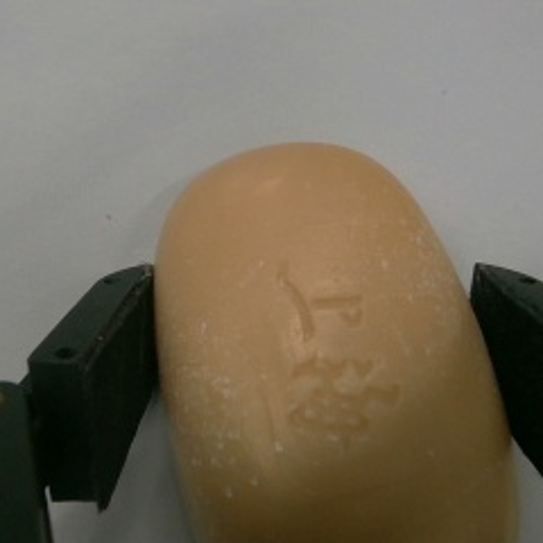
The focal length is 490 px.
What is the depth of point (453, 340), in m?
0.075
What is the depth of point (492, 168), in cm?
12.1
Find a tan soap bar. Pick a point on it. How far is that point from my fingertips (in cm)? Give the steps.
Where the fingertips would meet: pixel (302, 304), depth: about 11.4 cm
Tan soap bar: pixel (338, 424), depth: about 6.6 cm
Ahead = object depth - fingertip depth = 6.6 - 11.4 = -4.8 cm
Right of the fingertips: about 0.1 cm
Down from the fingertips: about 1.3 cm
Distance = sqrt(ahead^2 + right^2 + down^2) = sqrt((-4.8)^2 + 0.1^2 + 1.3^2) = 5.0 cm
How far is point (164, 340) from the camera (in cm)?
8.0
